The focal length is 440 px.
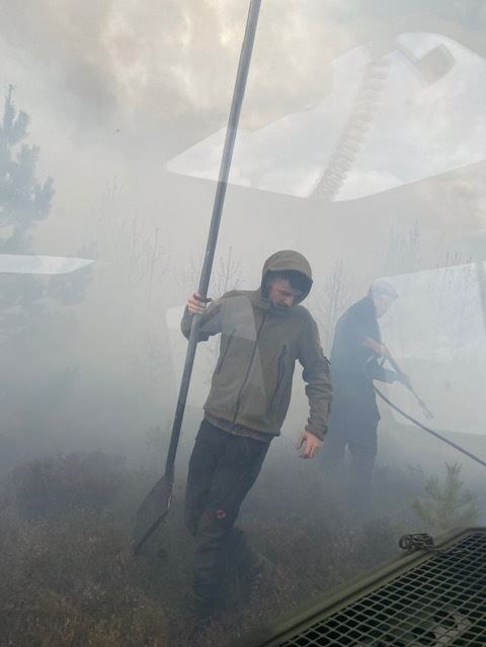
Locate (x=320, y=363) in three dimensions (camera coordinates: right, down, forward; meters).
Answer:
(0.61, 0.32, 3.45)

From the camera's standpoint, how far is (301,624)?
3.91 ft

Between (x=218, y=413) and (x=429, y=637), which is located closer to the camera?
(x=429, y=637)

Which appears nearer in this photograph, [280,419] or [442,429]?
[280,419]

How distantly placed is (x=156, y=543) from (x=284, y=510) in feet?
6.40

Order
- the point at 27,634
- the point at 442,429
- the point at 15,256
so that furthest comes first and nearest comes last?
the point at 442,429 → the point at 15,256 → the point at 27,634

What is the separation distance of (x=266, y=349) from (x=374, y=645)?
2.32 m

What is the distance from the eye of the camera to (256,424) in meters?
3.18

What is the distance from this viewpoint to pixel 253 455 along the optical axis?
3.21 meters

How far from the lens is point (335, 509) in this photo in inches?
216

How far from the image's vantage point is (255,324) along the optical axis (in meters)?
3.38

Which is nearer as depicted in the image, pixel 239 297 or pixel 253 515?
pixel 239 297

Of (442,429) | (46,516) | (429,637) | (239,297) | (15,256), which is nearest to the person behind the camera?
(429,637)

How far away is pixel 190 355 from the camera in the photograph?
3924mm

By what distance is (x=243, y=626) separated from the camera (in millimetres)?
2967

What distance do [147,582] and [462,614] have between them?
9.24ft

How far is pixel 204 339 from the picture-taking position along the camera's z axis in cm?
384

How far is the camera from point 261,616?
3123mm

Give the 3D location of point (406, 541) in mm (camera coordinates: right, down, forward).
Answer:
(645, 860, 1716)

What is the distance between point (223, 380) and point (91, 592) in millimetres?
1748

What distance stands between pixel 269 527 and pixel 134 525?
4.48 ft

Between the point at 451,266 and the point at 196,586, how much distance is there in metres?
24.4

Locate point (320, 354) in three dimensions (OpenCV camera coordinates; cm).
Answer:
(62, 25, 347)
